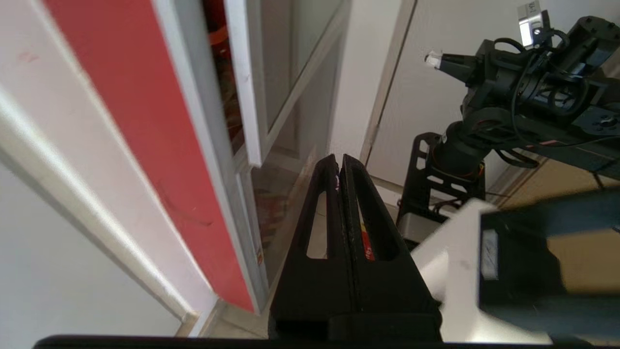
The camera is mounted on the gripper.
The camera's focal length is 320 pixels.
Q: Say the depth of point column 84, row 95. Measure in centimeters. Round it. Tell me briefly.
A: Point column 84, row 95 is at a depth of 43 cm.
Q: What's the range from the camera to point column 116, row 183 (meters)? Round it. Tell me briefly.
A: The camera sees point column 116, row 183 at a depth of 0.53 m.
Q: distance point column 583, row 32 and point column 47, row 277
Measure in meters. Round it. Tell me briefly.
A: A string stretched from point column 583, row 32 to point column 47, row 277 would measure 0.82 m.
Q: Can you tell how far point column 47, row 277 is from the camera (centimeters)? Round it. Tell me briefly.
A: From the viewpoint of this photo, point column 47, row 277 is 49 cm away.
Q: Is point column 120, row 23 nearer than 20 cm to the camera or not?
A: no
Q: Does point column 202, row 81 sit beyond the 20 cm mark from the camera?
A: yes
